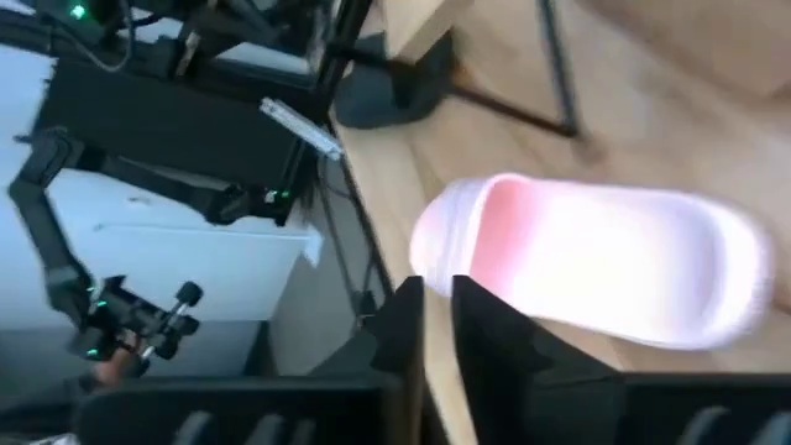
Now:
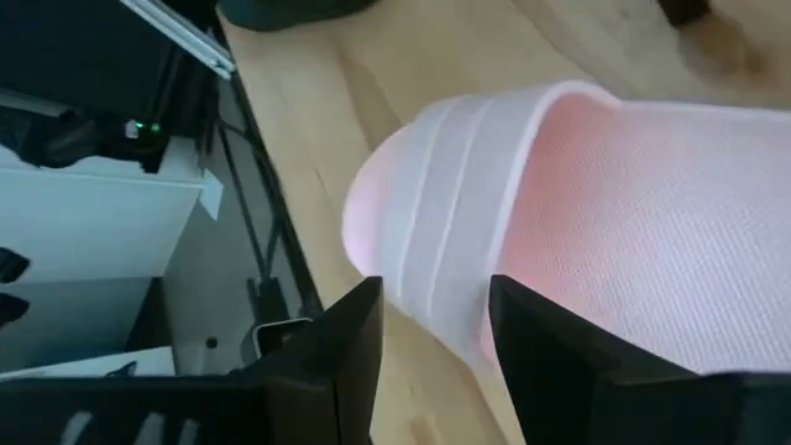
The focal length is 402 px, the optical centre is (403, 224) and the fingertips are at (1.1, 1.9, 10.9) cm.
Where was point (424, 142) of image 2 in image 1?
[447, 204]
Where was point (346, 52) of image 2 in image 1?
[414, 145]
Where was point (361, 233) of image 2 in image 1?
[420, 253]
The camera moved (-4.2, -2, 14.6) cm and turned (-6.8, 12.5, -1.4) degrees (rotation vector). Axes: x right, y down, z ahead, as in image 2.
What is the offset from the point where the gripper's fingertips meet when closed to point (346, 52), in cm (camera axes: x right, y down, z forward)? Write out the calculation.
Match in image 1: (414, 145)
Lens distortion: small
Corrected for the turn = (414, 145) rotated by (6.8, -12.5, 1.4) degrees = (327, 91)
Shift in y = 91 - 52 = 39 px
Pixels from centre = 91 - 224 = -133 px
Depth = (focal length × move down - pixels from centre × move ahead) / shift = (402 × (-2) - (-133) × 14.6) / 39 = (-804 - (-1941.8)) / 39 = 1137.8 / 39 = 29.2 cm
Right of the camera = (x - centre x) × depth / focal length = (346 - 403) × 29.2 / 402 = -4.1 cm
Down from the camera = (y - centre y) × depth / focal length = (52 - 224) × 29.2 / 402 = -12.5 cm
Offset = (right, down, depth) - fingertips = (-4.1, -12.5, 29.2) - (1.1, 1.9, 10.9) = (-5.2, -14.4, 18.3) cm
Would the fingertips close on that exact spot? no
